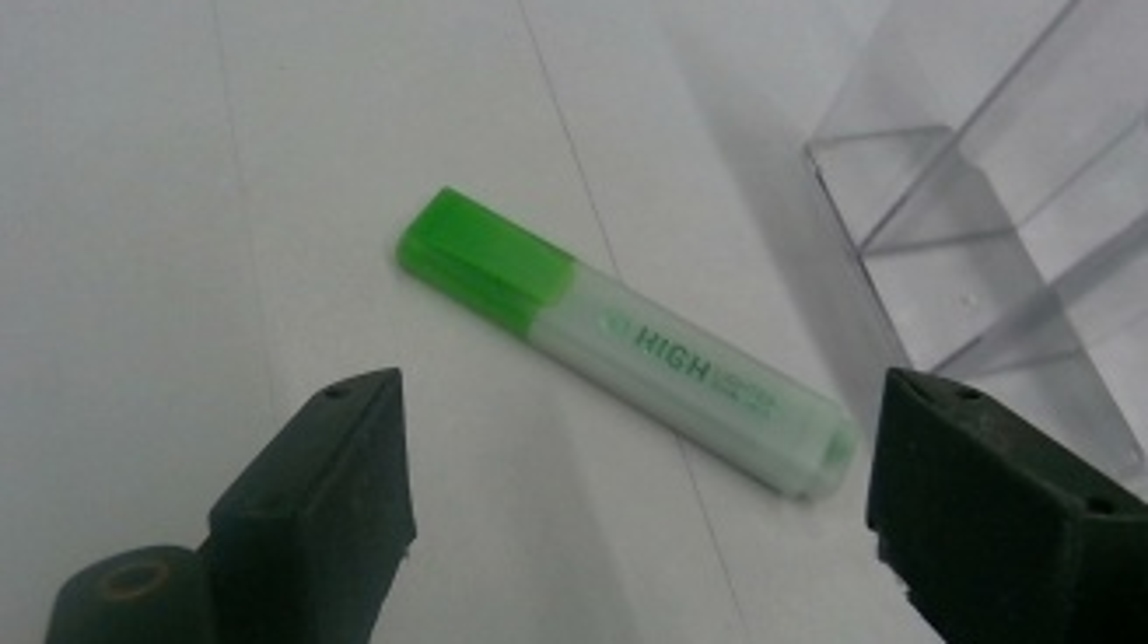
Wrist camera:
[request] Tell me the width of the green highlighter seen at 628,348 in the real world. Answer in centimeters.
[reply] Around 2 cm
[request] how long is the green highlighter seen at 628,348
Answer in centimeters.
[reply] Around 12 cm
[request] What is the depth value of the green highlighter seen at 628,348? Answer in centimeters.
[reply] Around 18 cm
